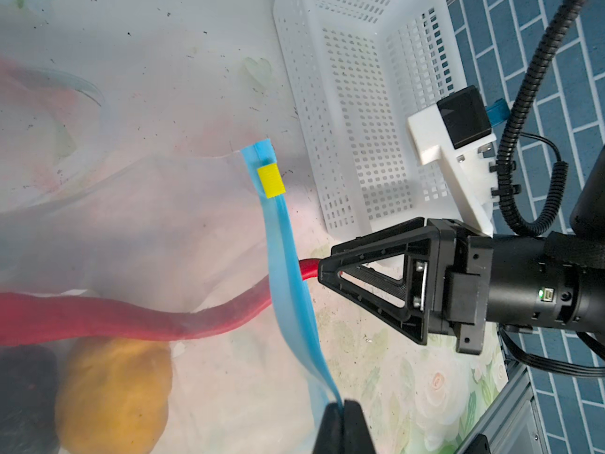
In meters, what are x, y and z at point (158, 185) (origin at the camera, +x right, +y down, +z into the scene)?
(-0.126, -0.034, 0.304)

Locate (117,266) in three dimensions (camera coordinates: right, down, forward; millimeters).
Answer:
(-148, 30, 278)

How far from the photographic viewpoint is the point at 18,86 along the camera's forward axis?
0.871ft

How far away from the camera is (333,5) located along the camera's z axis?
0.423 m

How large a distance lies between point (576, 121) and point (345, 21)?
0.412 meters

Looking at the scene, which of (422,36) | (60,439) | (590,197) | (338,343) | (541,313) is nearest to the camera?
(590,197)

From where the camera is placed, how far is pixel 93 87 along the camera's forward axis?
29.0 centimetres

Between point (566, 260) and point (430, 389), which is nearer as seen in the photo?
point (566, 260)

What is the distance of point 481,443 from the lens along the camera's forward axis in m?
0.491

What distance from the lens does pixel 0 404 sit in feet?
0.762

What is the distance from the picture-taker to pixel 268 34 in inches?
15.41

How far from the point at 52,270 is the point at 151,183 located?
0.093 m

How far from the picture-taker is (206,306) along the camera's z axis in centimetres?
30.9

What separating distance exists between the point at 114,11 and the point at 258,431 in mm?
387

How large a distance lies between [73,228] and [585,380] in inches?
31.89

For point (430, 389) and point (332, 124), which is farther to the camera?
point (430, 389)

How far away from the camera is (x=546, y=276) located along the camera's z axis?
16.6 centimetres
